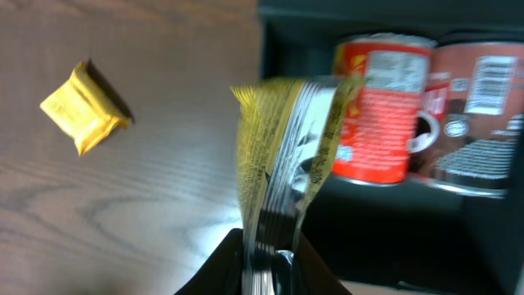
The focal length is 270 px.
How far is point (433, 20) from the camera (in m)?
0.157
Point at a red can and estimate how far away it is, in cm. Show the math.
Position in the image: (386, 56)
Opposite edges: (367, 183), (386, 33)
Apparent span = √((386 − 367)² + (183 − 33)²) = 151 px
Real span ≈ 10.1 cm
Depth = focal length × real span ÷ apparent span = 270 × 10.1 ÷ 151 = 18.1 cm
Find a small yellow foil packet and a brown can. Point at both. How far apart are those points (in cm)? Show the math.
Small yellow foil packet: pixel (79, 106), depth ≈ 25.2 cm
Brown can: pixel (470, 118), depth ≈ 17.4 cm
Offset across the image ≈ 31.4 cm
Depth offset = 25.2 − 17.4 = 7.8 cm
Total distance = √(offset across the image² + depth offset²) = √(31.4² + 7.8²) = 32.4 cm
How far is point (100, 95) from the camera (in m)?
0.261
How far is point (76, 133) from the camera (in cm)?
25.7
